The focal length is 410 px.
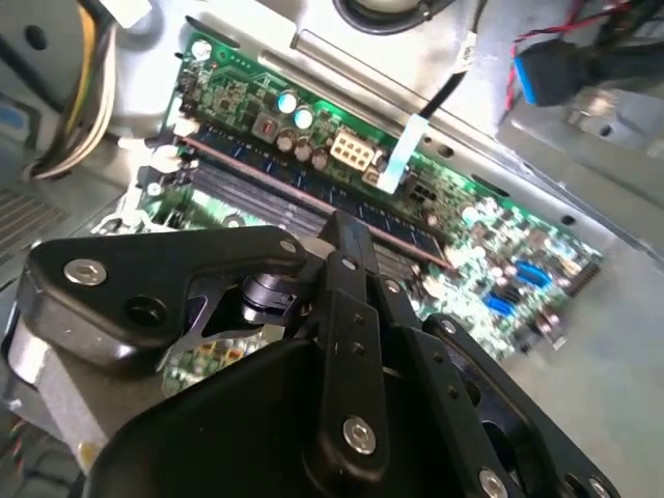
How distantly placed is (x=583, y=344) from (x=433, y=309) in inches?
3.27

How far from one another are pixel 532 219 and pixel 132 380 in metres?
0.21

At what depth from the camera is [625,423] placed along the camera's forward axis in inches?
7.48

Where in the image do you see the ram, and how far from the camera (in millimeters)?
(281,182), 180 millimeters

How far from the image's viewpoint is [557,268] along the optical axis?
23.3 centimetres

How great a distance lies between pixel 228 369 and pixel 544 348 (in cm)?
23.2

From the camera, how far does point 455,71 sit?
6.84 inches

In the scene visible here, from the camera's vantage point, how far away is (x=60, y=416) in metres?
0.07

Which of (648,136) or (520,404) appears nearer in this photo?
(520,404)

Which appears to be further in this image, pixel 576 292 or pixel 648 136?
pixel 576 292

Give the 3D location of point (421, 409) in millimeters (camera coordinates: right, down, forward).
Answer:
(17, 31, 79)

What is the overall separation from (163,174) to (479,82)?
0.520 feet

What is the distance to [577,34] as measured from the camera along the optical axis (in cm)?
15.3

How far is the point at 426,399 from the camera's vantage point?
0.08 metres

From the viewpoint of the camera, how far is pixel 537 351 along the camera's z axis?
0.25 metres

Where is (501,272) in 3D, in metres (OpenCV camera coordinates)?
(0.097, 0.014, 0.234)

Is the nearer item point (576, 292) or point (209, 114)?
point (209, 114)

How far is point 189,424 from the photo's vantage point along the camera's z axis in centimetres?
6.0
